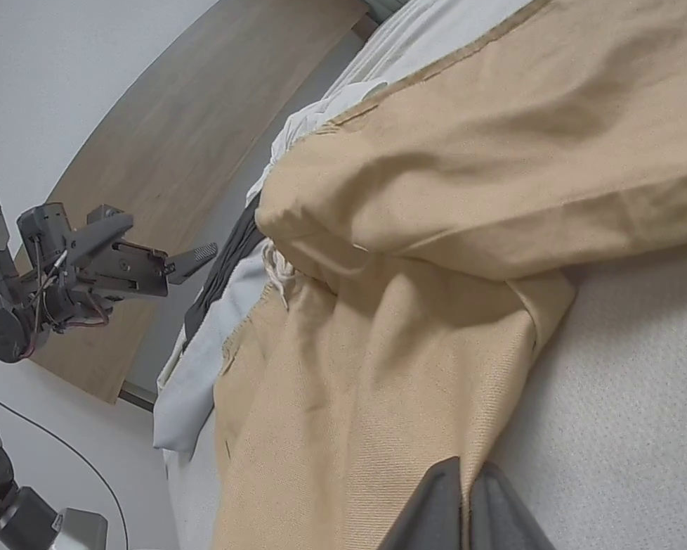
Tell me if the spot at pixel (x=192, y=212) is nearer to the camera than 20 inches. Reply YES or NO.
NO.

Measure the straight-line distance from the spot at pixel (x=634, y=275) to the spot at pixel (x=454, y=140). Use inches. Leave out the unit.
3.1

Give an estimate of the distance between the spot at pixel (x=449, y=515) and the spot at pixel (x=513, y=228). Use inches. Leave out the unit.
2.8

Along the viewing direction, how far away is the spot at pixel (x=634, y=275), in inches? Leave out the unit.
3.2

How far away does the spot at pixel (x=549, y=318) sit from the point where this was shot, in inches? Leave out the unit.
3.6

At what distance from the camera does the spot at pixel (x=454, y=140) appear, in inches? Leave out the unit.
4.9

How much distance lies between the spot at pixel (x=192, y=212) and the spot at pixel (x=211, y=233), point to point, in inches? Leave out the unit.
3.1

